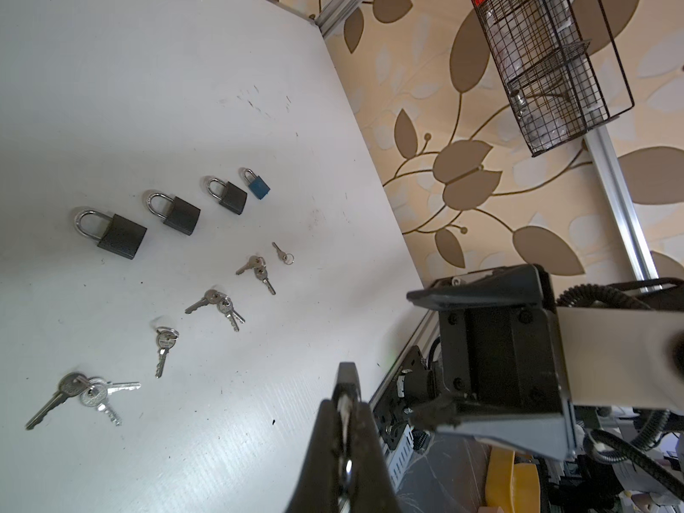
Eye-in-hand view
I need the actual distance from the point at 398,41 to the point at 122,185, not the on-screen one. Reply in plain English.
Taking depth into account, the point at 398,41 and the point at 122,185 are 26.0 inches apart.
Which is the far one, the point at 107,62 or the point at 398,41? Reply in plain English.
Of the pair the point at 107,62 and the point at 398,41, the one farther out is the point at 398,41.
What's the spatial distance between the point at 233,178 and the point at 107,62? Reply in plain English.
The point at 107,62 lies at a distance from the point at 233,178 of about 6.4 inches.
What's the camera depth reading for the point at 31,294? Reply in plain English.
Along the camera's viewing axis, the point at 31,294 is 8.8 inches out.
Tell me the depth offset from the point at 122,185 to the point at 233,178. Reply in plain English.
Relative to the point at 122,185, the point at 233,178 is further back by 4.0 inches.
